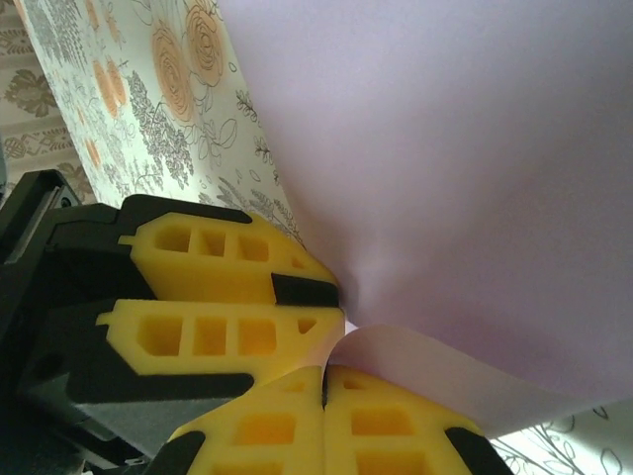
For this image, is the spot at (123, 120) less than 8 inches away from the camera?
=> no
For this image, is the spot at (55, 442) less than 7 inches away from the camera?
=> yes
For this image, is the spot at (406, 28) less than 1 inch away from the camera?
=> no
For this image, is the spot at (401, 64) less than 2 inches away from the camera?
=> no
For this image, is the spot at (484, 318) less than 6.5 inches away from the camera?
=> yes
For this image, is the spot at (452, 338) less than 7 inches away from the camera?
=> yes
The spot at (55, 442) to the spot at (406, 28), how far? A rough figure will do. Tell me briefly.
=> I'd say 5 inches.
